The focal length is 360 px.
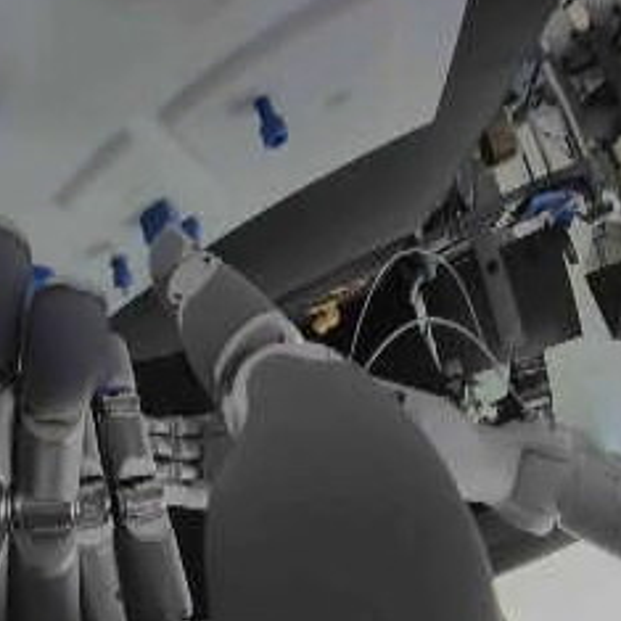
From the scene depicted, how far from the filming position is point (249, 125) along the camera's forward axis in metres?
0.19

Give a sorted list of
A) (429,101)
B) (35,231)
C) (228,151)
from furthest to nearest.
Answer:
(429,101), (228,151), (35,231)

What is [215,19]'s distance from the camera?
122 mm

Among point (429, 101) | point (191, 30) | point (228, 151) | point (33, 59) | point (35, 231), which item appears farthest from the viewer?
point (429, 101)

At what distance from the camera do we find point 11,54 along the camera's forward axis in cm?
8.0

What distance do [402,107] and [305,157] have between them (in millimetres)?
77

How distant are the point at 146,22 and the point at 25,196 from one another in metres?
0.09

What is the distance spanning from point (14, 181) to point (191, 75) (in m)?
0.09

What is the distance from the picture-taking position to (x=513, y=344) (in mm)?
1107

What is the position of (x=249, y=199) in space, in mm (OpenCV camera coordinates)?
(-45, -71, 281)

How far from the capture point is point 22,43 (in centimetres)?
8.0

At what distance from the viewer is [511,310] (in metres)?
1.11

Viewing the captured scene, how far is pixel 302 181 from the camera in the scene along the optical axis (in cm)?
30.1

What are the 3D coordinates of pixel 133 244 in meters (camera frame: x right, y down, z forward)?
(-0.125, -0.043, 0.239)

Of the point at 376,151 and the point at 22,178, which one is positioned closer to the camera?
the point at 22,178

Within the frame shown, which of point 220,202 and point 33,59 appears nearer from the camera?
point 33,59

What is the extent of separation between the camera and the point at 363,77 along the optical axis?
0.20 metres

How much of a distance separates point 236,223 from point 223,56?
0.577 ft

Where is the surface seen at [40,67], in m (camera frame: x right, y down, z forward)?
(-0.083, -0.075, 0.092)

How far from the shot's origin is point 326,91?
0.20 metres

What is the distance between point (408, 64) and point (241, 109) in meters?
0.11

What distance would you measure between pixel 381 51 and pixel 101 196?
165 millimetres
